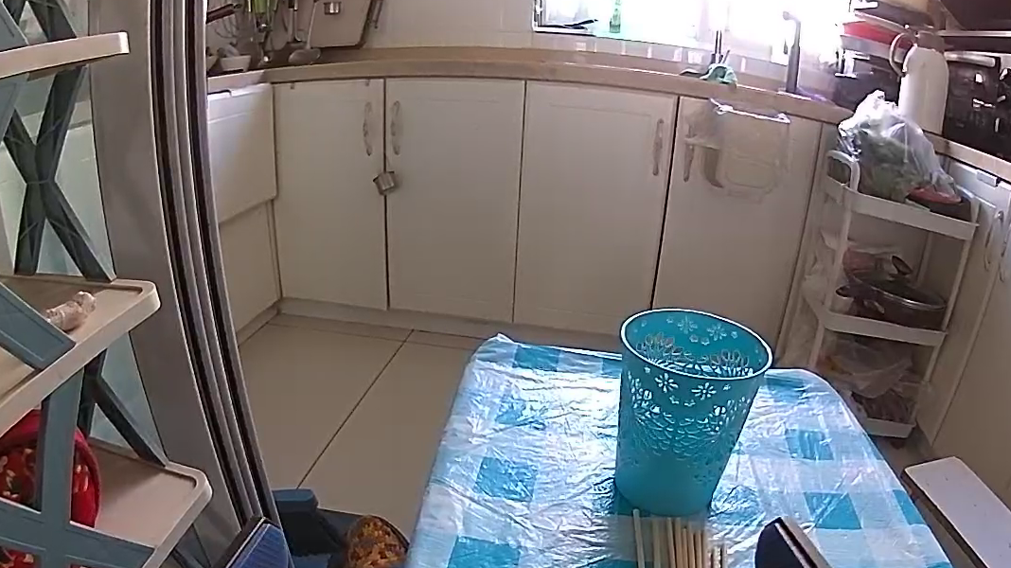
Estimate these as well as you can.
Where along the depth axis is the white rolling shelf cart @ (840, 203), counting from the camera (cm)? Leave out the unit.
111.9

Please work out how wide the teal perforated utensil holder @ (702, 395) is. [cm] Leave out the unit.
11.1

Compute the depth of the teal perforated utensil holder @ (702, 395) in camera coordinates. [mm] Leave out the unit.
440

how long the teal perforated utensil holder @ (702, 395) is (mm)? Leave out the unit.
192

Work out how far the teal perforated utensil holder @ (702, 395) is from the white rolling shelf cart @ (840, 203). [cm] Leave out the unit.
96.4

